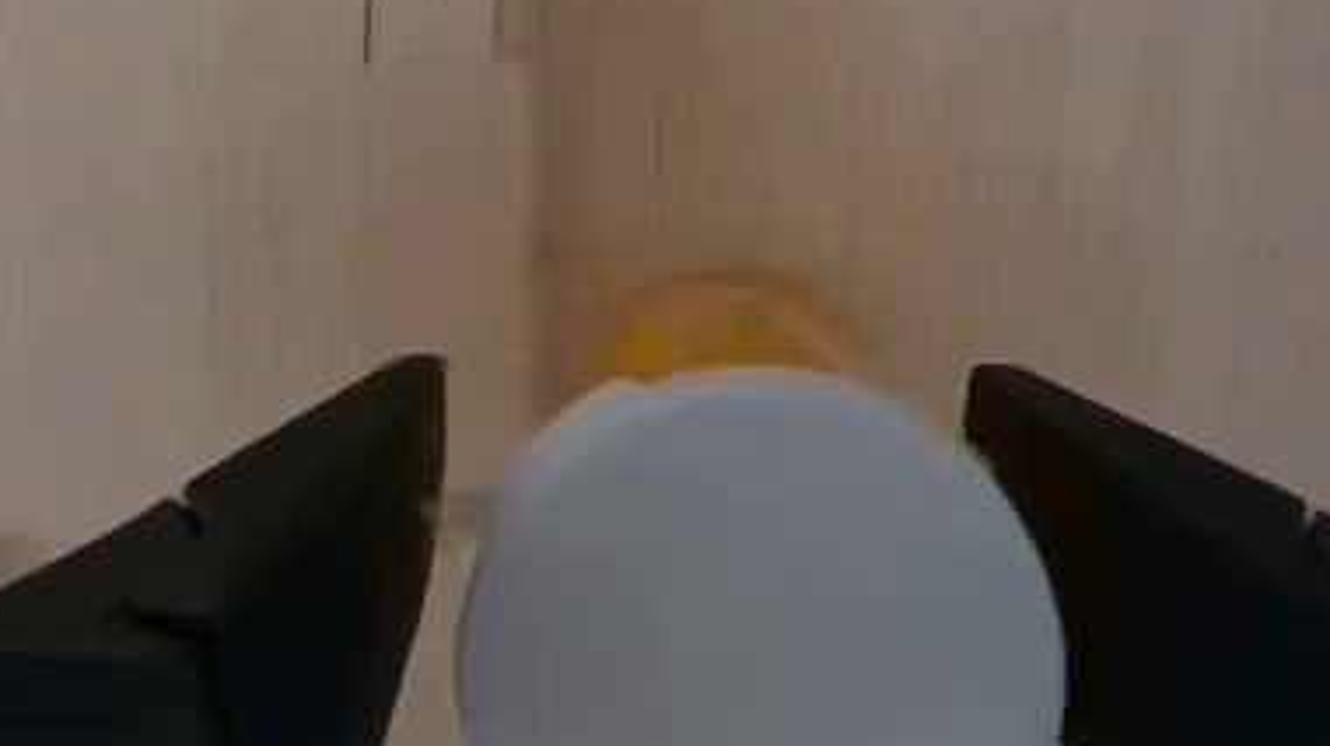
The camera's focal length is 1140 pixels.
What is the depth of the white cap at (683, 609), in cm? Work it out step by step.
Real size ≈ 4.2 cm
Opposite edges: (467, 609), (1055, 609)
Size in the image = 1055 - 467 = 588 px
Depth = focal length * real size / size in the image = 1140 * 4.2 / 588 = 8.1 cm
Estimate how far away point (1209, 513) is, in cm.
7.4
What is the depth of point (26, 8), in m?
0.143
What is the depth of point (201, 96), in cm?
14.3
